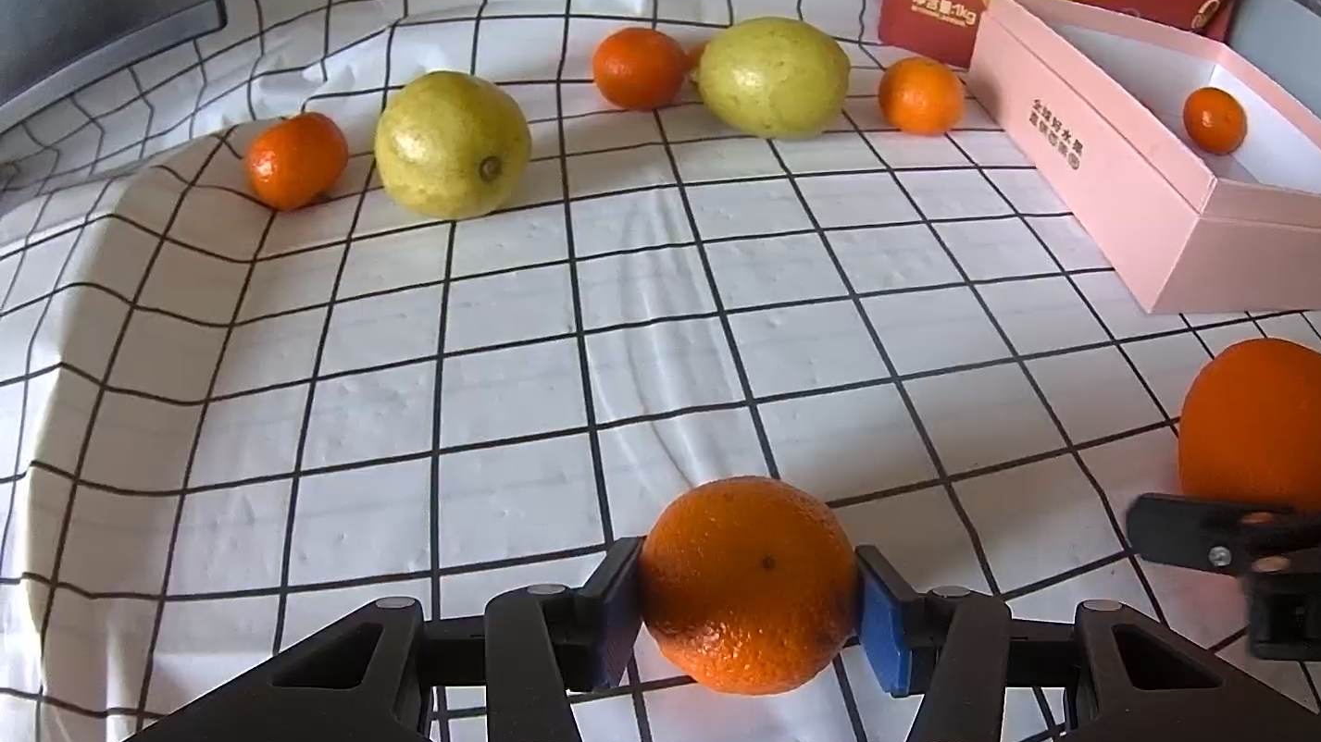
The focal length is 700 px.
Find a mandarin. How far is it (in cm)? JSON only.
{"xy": [748, 578], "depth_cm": 12.1}
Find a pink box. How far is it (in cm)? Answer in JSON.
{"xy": [1283, 224], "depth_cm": 21.3}
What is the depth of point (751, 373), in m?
0.213
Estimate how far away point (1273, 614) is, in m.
0.109
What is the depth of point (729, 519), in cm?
12.8
